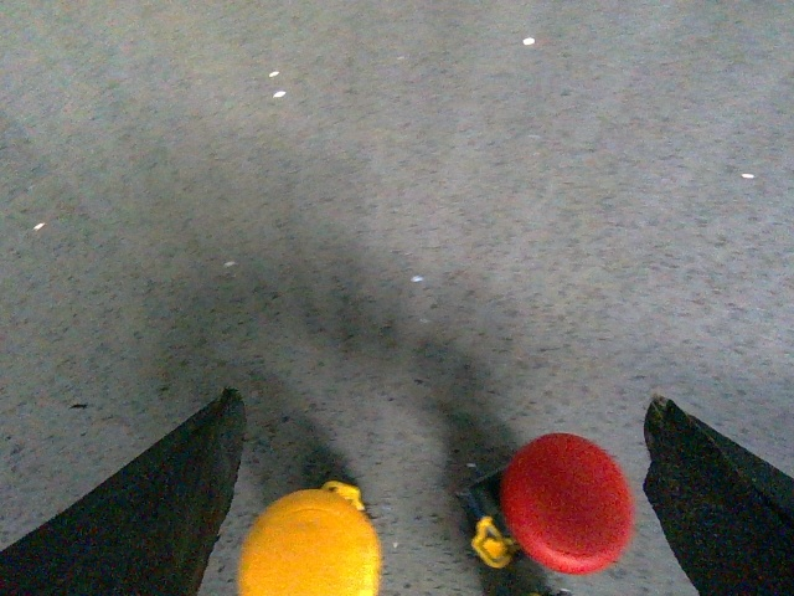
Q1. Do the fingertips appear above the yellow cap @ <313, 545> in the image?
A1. Yes.

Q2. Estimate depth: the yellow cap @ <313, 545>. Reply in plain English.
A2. The camera is 12.7 cm from the yellow cap @ <313, 545>.

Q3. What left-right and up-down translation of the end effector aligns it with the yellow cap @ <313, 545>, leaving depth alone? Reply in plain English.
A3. Translate 3.0 cm left and 4.8 cm down.

